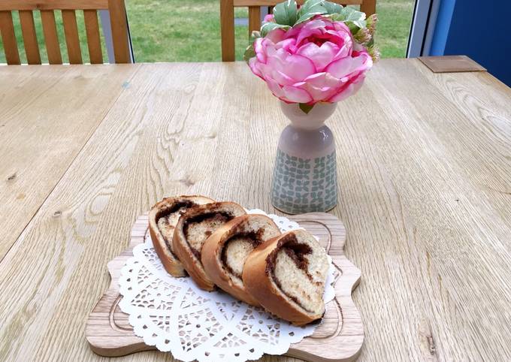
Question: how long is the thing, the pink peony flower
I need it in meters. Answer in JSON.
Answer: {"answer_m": 0.120}

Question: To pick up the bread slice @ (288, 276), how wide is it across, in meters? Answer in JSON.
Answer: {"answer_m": 0.078}

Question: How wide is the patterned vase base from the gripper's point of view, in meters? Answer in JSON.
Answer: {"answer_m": 0.072}

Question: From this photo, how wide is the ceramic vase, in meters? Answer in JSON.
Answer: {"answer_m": 0.066}

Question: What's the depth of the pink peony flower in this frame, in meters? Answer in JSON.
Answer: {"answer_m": 0.669}

